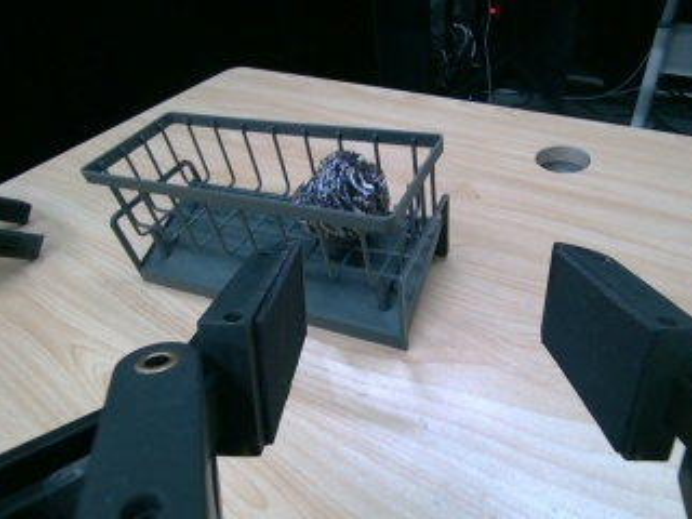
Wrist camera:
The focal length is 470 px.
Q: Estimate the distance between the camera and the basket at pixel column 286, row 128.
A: 33.9 centimeters
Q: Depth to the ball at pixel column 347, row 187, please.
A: 28.1 centimeters
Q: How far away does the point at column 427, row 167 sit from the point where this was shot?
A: 27.0 centimeters
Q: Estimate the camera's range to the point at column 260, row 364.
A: 7.3 centimeters
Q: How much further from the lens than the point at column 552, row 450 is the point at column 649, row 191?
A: 13.9 centimeters
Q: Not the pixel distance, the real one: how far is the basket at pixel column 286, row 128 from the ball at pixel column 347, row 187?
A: 8.8 centimeters
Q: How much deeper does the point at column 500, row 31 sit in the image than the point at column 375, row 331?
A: 157.8 centimeters
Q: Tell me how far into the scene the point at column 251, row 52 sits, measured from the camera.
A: 131.5 centimeters
